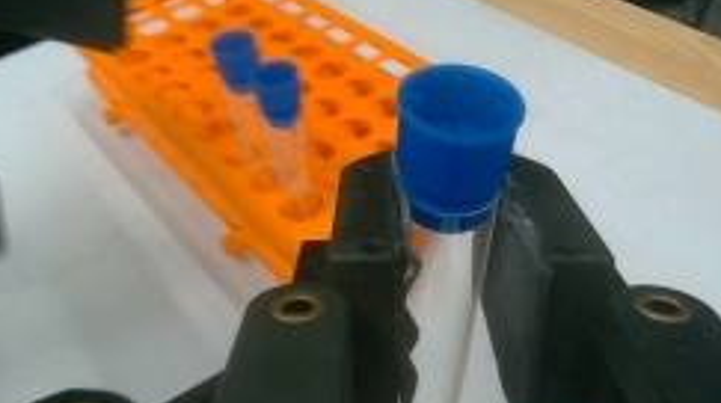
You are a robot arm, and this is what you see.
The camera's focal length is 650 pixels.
Which side of the blue cap at pixel <461, 105> would I tap, left or right as seen in the image, to move it farther from the blue-capped test tube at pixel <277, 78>? Answer in JSON.
=> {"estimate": "left"}
Suppose a radar at the camera lens pinged once. Would the echo off the blue-capped test tube arrive before the echo off the blue cap at pixel <461, 105>? Answer in JSON.
=> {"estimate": "no"}
Suppose something hits the blue-capped test tube on the side next to the blue cap at pixel <461, 105>. Does the blue-capped test tube move right or left in the image? Answer in JSON.
=> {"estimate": "left"}
If the blue-capped test tube and the blue cap at pixel <461, 105> were lined up directly in front of the lens without changing how far each is from it, which would stay fully visible, the blue-capped test tube or the blue cap at pixel <461, 105>? Answer in JSON.
=> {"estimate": "the blue cap"}
